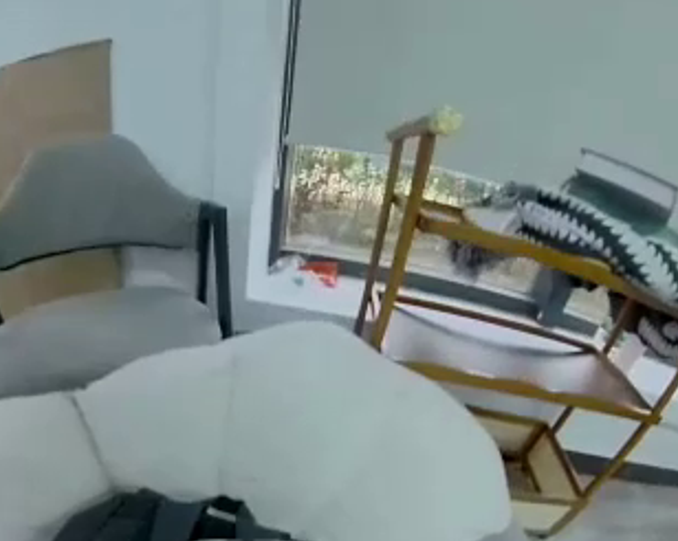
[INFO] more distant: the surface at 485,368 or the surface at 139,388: The surface at 485,368.
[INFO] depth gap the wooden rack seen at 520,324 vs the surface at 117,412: 0.535 metres.
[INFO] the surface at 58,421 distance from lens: 0.306 metres.
